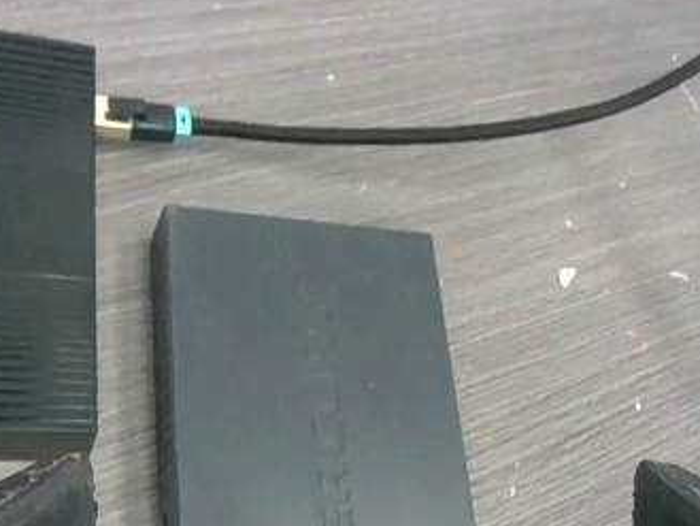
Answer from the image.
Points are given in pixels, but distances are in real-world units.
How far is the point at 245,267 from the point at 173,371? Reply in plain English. Approximately 4.6 centimetres.
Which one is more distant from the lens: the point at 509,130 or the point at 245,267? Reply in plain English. The point at 509,130 is further away.
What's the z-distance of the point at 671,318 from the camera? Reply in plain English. I'd say 40.9 centimetres.
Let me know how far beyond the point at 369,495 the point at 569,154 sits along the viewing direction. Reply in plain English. 14.2 centimetres, approximately.
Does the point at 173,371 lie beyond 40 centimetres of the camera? No.
